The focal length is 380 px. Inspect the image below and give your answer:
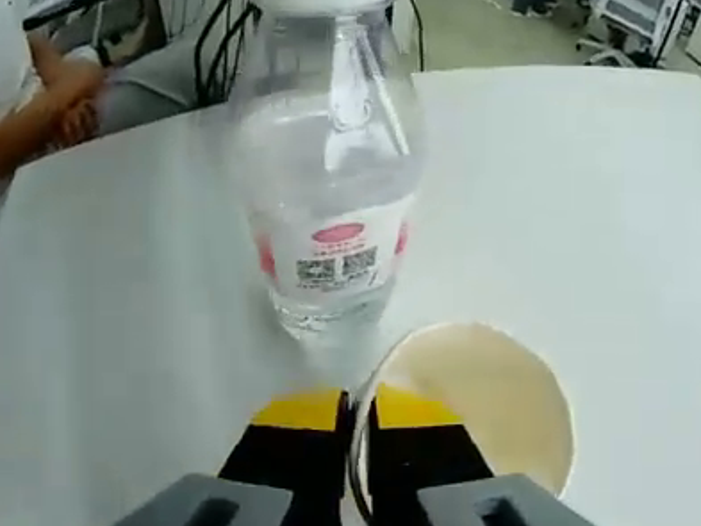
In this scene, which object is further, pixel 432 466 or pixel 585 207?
pixel 585 207

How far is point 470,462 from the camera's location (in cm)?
6.8

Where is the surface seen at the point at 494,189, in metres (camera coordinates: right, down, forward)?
(0.104, -0.050, 0.252)

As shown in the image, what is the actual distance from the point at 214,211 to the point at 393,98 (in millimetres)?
178

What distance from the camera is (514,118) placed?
303mm

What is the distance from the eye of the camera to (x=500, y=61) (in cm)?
192.8

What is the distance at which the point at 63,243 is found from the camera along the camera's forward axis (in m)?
0.211

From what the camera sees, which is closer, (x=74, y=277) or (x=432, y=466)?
(x=432, y=466)

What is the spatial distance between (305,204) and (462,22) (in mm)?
2873

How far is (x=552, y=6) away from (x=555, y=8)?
3.8cm

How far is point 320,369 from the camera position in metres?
0.182

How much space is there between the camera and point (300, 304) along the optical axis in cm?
13.2

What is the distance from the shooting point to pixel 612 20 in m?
1.620

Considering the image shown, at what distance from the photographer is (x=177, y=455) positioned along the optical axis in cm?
15.2

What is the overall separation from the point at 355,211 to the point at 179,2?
5.269 ft

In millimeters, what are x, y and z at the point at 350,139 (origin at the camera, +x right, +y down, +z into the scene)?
(0, -27, 81)

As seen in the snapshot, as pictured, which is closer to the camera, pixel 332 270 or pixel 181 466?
pixel 332 270
